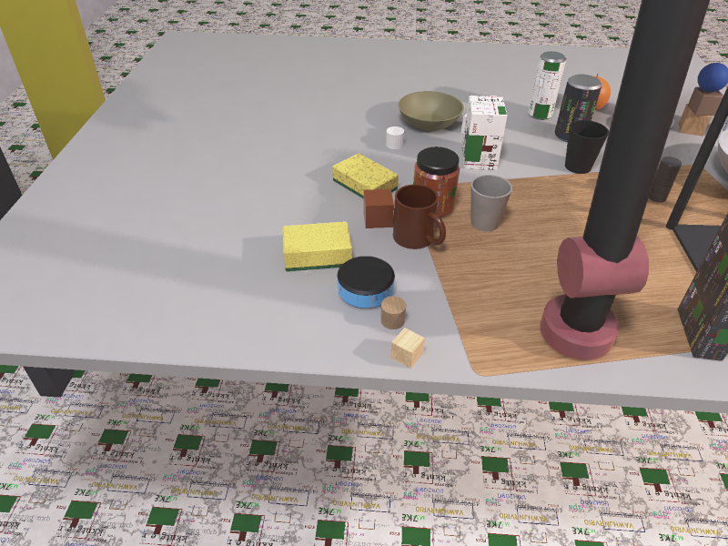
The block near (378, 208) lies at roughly 97.7 cm from the camera.
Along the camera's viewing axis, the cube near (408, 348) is 76.6 cm out.
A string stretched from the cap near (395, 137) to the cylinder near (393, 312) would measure 48.9 cm.
